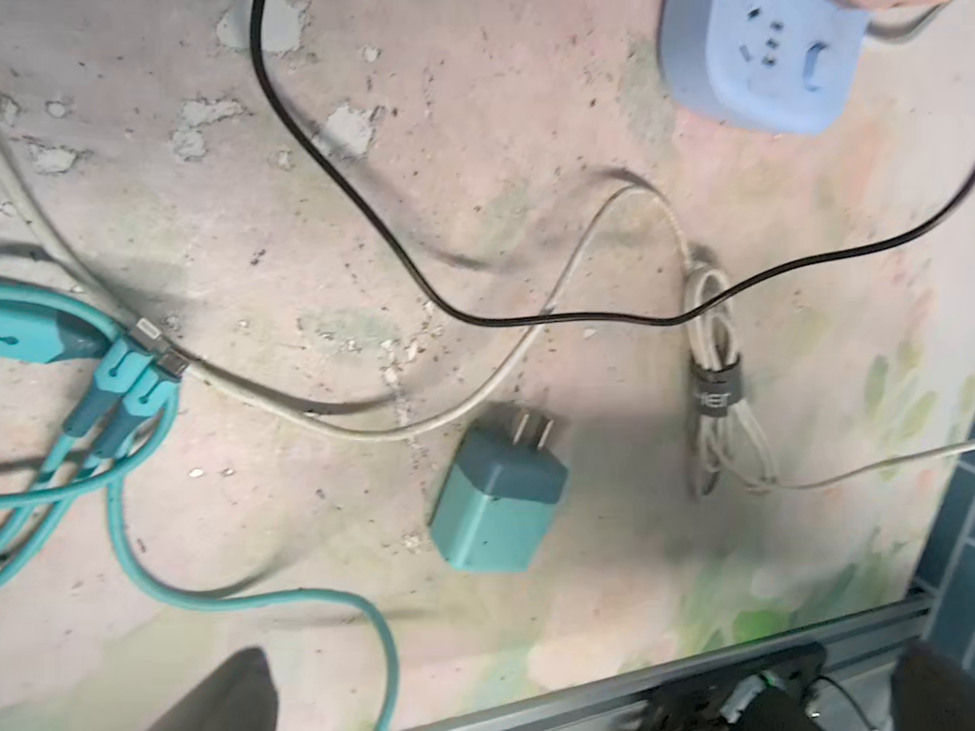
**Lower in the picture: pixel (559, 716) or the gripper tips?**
Pixel (559, 716).

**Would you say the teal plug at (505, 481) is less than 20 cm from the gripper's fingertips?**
Yes.

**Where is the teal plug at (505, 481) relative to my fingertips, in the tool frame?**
Left by 2.9 cm, down by 7.9 cm and forward by 12.2 cm.

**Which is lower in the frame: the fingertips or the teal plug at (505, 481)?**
The fingertips.

